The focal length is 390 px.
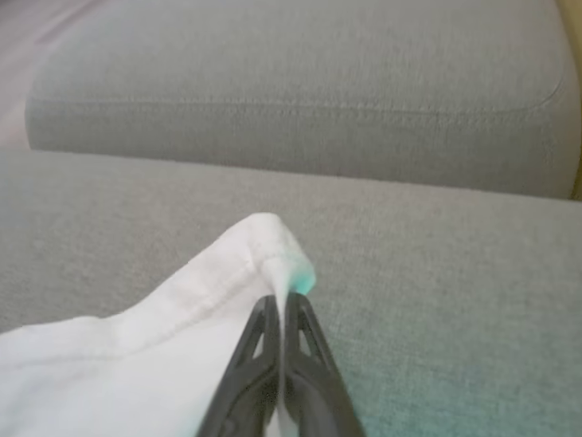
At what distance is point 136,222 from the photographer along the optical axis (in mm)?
192

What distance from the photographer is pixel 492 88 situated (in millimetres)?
314

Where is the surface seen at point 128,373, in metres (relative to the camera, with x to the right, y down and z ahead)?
(-0.052, 0.049, 0.118)

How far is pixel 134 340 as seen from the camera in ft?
0.420

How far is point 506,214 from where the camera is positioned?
0.179 meters

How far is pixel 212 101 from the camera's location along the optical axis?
13.98 inches

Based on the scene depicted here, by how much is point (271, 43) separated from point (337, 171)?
0.430ft

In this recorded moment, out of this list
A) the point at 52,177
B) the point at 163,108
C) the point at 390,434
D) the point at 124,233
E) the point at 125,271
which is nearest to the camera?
the point at 390,434

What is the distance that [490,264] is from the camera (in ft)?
0.501

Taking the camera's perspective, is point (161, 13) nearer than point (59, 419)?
No

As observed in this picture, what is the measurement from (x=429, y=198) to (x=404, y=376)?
0.326ft

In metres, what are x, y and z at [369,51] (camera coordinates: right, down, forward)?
(0.063, -0.134, 0.341)

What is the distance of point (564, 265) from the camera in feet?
0.495

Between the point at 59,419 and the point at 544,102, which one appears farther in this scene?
the point at 544,102

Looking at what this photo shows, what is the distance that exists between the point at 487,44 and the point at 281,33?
0.566 feet

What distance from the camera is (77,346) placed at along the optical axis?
0.127 meters

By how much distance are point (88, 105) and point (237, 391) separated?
15.75 inches

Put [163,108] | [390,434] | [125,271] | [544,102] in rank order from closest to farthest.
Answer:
[390,434] → [125,271] → [544,102] → [163,108]

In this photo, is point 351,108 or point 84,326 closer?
point 84,326

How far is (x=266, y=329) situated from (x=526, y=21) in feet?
1.327

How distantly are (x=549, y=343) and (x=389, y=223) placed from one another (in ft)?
0.251

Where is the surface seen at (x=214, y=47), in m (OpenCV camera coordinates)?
(-0.070, -0.155, 0.380)

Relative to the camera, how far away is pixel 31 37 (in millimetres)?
1620
